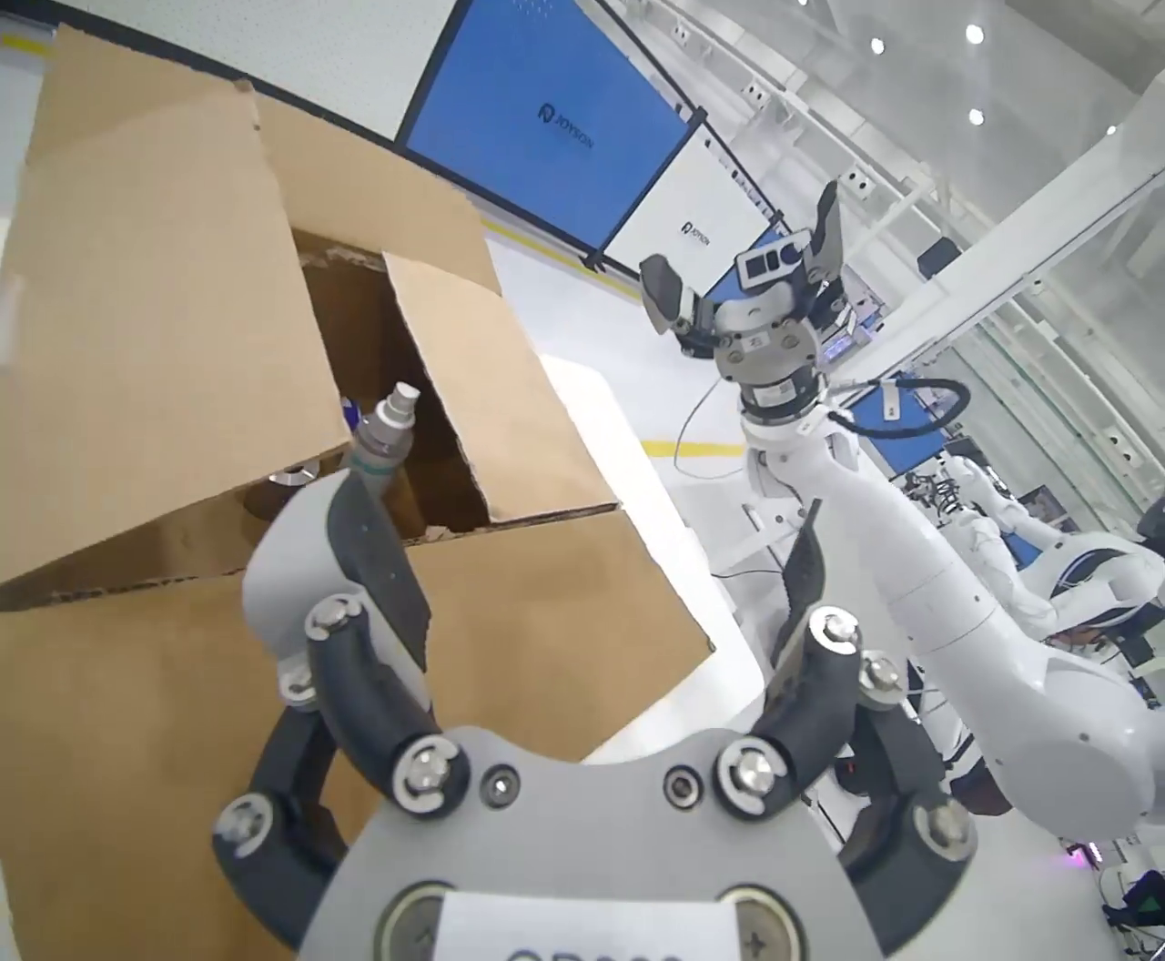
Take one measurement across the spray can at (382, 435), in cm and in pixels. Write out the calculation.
Physical span: about 3.6 cm
Edge pixels: (359, 424), (408, 449)
Span in the image = sqrt((408 - 359)^2 + (449 - 424)^2) = 55 px
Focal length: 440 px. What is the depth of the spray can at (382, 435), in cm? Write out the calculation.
Distance from the camera = focal length * physical span / span in the image = 440 * 3.6 / 55 = 28.8 cm
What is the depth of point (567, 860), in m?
0.050
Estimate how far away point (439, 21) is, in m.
1.678
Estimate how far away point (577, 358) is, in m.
2.300
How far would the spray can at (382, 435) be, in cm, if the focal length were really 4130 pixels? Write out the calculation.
Distance from the camera = focal length * physical span / span in the image = 4130 * 3.6 / 55 = 270.3 cm
